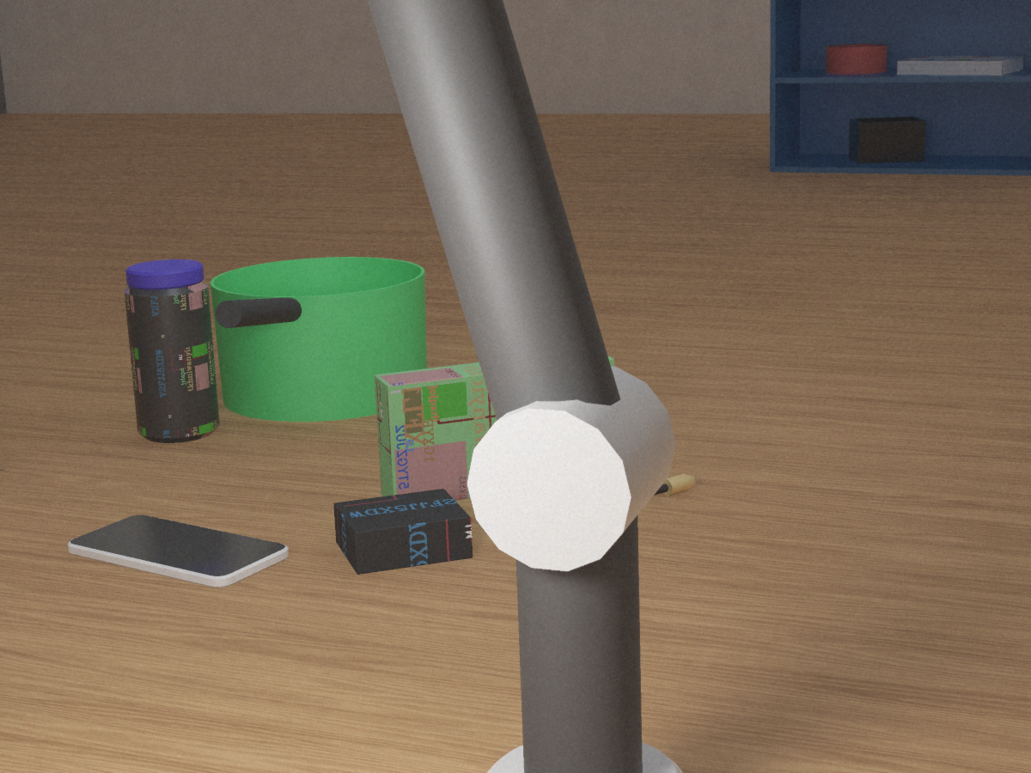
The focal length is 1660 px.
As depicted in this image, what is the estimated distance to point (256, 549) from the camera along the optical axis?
114.5 centimetres

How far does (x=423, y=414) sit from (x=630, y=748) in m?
0.534

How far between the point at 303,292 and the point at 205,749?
0.835m

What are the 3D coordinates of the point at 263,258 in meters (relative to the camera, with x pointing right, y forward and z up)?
(-0.356, 2.345, 0.181)

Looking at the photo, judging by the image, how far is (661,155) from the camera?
11.069 feet

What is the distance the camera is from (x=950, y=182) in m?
2.837

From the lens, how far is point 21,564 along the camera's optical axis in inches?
45.52

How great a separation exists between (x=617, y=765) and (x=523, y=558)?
0.109 meters

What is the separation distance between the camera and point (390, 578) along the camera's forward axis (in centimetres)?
110.5

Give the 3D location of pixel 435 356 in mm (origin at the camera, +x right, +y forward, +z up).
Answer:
(-83, 1720, 31)

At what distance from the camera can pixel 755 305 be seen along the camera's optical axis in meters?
1.913

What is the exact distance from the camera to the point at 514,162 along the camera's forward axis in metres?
0.674

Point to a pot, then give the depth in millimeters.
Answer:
[316,335], 1471 millimeters

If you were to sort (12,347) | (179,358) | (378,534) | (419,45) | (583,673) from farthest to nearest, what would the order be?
(12,347)
(179,358)
(378,534)
(583,673)
(419,45)

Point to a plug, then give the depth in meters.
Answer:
[676,484], 1.247 meters

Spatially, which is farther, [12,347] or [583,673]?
[12,347]

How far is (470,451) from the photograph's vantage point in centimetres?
125.4

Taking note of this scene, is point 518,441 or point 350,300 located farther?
point 350,300
